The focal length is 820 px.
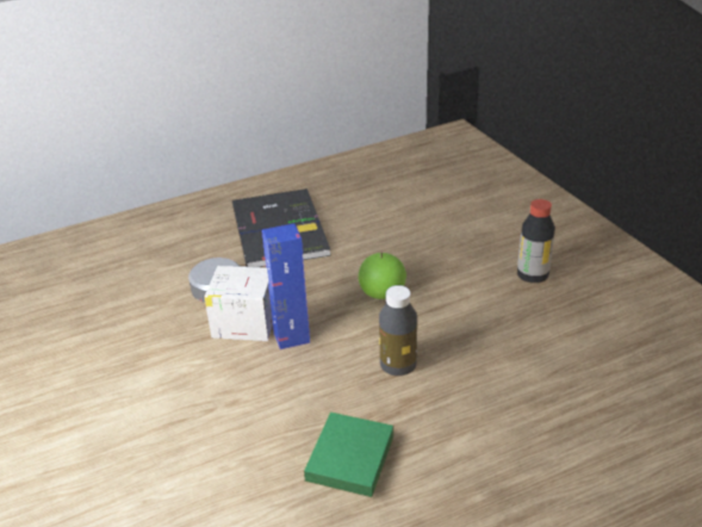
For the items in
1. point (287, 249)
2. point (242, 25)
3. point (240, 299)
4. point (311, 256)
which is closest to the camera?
point (287, 249)

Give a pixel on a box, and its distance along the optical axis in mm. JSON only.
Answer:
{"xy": [240, 304], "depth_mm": 1171}

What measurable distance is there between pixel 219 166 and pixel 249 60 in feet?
0.781

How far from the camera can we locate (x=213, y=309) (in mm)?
1182

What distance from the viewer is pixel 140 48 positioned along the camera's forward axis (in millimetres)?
1554

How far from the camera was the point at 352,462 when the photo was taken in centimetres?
98.9

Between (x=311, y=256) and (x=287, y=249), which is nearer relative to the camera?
(x=287, y=249)

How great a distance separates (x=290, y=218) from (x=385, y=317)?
420 mm

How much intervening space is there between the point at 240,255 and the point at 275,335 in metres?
0.236

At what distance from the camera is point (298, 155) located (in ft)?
6.042

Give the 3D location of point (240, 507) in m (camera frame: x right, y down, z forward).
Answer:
(-0.131, 0.289, 0.964)

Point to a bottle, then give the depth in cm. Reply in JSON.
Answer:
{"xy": [536, 243], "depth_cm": 125.7}

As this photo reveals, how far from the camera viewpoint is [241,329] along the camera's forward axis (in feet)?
3.933

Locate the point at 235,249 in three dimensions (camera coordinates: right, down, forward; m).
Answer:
(-0.199, -0.024, 1.404)

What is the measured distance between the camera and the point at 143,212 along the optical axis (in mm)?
1515

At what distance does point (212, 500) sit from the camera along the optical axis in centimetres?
97.3

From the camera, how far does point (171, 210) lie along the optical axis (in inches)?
59.76

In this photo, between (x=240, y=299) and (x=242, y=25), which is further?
(x=242, y=25)

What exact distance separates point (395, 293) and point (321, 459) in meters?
0.237
